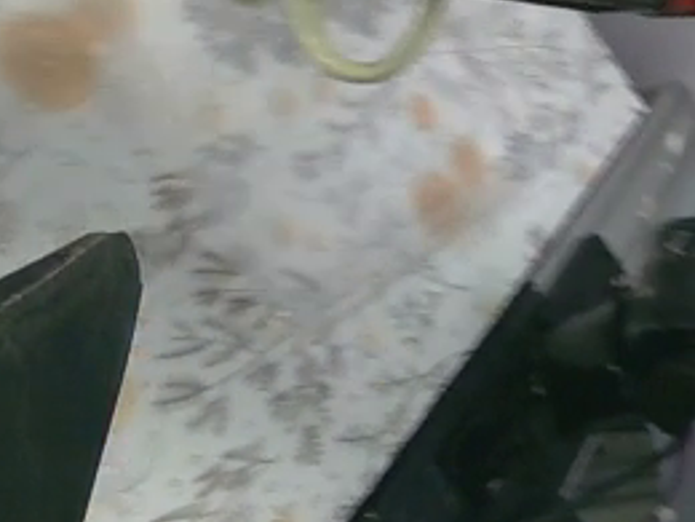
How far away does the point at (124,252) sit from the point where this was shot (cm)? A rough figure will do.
Roughly 15 cm

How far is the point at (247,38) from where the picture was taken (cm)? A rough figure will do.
Roughly 52 cm

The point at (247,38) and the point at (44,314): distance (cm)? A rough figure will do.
Roughly 41 cm

